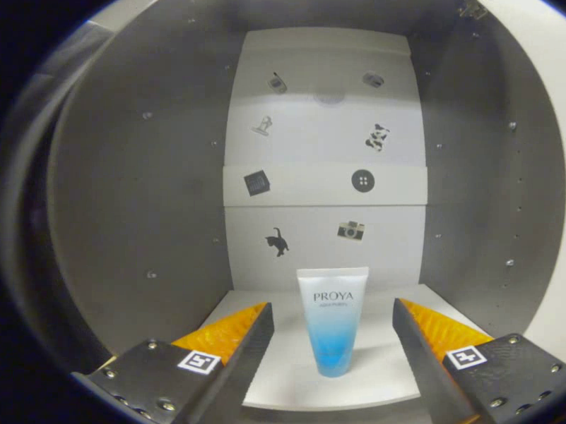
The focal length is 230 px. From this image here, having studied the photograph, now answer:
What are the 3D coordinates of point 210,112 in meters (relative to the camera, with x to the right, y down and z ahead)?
(-0.122, -0.174, 0.319)

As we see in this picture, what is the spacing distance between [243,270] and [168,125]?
0.299 metres

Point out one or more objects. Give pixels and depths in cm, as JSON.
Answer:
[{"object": "white-and-blue cosmetic tube", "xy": [332, 320], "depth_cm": 14.2}, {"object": "bottom shelf", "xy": [372, 375], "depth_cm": 15.3}, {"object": "cross rail", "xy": [308, 185], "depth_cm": 38.4}]

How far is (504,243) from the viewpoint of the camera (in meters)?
0.162

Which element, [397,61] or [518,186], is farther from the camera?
[397,61]

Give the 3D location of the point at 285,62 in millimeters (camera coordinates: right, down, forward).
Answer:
(-17, -349, 381)

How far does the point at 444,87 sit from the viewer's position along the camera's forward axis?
255 mm

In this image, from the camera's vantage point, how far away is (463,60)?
18.2 centimetres

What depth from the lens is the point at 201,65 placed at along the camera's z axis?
25.0 cm

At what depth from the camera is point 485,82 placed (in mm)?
157

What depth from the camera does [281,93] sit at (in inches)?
15.16

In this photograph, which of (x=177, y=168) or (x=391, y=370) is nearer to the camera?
(x=391, y=370)

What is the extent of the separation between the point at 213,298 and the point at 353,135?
38.4 centimetres

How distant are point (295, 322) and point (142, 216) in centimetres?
23.6

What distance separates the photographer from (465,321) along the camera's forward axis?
0.670ft

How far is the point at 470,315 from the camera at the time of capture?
20.2 centimetres

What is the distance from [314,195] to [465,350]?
34.4 centimetres

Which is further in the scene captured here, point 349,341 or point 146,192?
point 146,192
